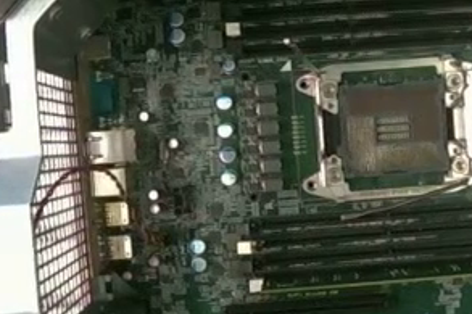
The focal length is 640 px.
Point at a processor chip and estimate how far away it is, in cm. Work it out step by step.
Position in the image: (395, 128)
Edges: (341, 131), (447, 125)
Size in pixels = √((447 − 341)² + (131 − 125)²) = 106 px
True size ≈ 5.9 cm
Depth = focal length × true size / size in pixels = 640 × 5.9 / 106 = 35.6 cm
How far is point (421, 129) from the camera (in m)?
0.349
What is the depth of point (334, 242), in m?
0.350
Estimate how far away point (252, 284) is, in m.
0.331
